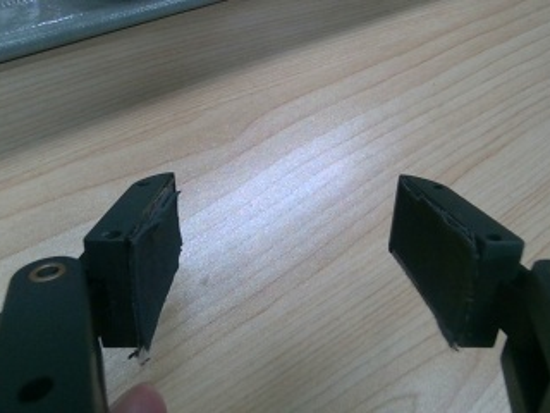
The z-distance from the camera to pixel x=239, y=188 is 154 millimetres.
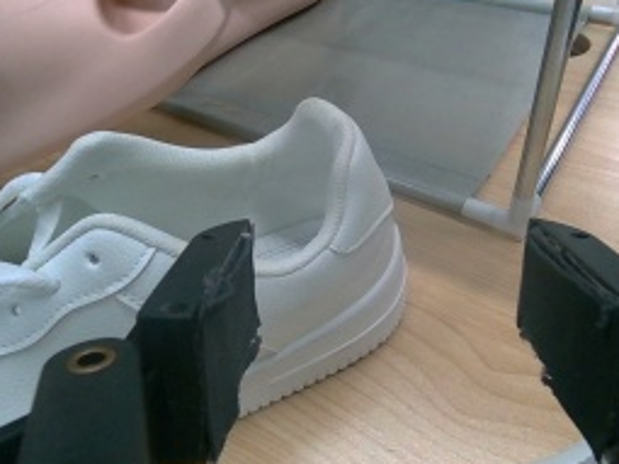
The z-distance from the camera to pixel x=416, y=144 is 332 millimetres.
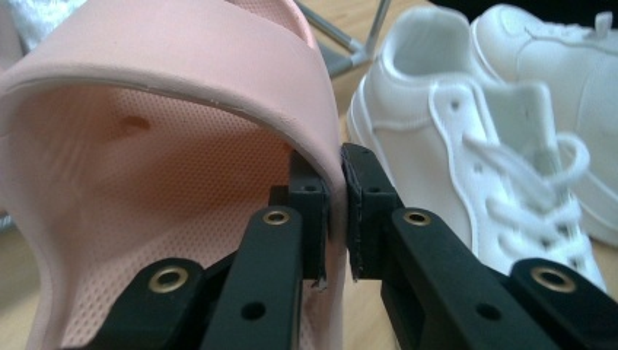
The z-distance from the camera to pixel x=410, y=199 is 177 millimetres.
